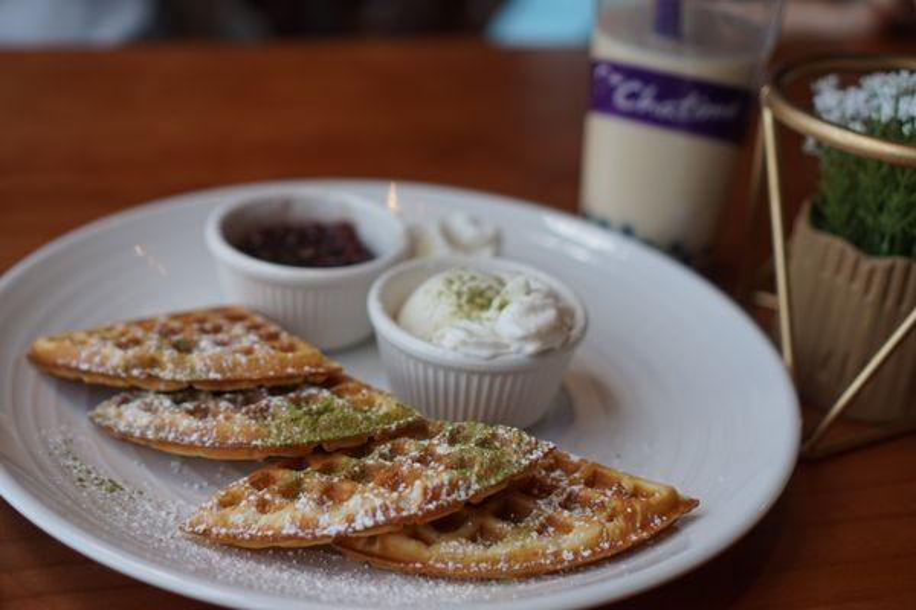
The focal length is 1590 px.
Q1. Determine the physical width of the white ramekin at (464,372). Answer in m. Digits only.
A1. 0.070

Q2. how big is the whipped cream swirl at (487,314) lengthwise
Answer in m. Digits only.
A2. 0.059

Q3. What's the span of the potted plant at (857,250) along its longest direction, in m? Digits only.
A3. 0.119

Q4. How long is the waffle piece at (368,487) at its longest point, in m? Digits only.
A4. 0.111

